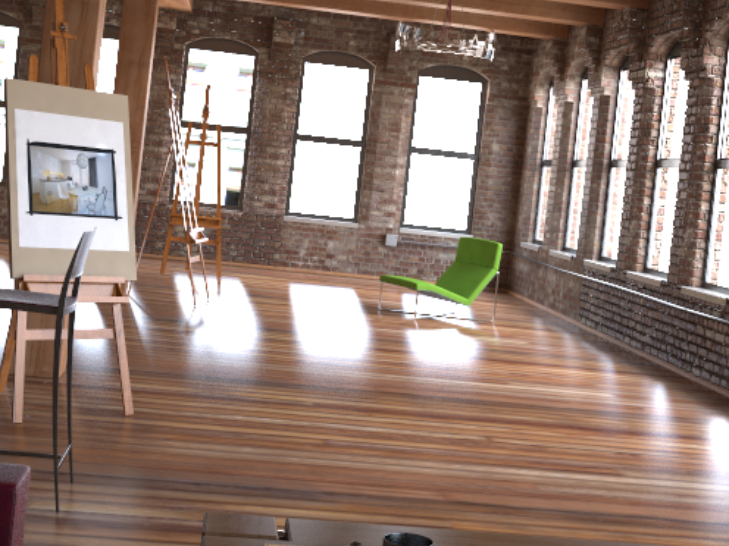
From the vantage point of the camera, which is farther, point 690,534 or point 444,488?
point 444,488

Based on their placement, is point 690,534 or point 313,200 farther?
point 313,200

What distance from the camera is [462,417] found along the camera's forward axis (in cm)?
736

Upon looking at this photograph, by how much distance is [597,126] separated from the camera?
13393 mm

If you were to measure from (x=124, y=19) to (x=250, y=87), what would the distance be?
17.0 feet

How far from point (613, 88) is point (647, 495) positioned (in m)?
8.03

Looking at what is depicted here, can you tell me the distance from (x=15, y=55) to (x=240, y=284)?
4673 mm

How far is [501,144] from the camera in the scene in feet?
54.8

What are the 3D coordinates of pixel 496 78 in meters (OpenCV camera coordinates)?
(1.70, -2.51, 16.60)

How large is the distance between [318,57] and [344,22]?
572mm

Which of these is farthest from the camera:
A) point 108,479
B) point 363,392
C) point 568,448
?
point 363,392

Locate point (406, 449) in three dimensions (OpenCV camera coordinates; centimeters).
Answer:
(20, 84, 632)

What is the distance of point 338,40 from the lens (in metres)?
16.4

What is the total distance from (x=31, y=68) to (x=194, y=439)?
1951 millimetres

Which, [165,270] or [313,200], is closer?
[165,270]

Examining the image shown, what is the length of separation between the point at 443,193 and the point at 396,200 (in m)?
0.65

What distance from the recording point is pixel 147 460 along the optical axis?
18.3 ft

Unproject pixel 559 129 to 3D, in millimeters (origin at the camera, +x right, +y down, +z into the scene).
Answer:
(2258, -1660, 14951)

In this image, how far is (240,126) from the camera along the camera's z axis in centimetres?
1654

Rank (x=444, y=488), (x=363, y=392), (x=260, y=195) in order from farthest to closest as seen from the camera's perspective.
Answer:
(x=260, y=195) → (x=363, y=392) → (x=444, y=488)

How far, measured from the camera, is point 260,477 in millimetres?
5462

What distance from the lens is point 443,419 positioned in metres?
7.25

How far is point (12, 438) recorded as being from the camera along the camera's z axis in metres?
5.71
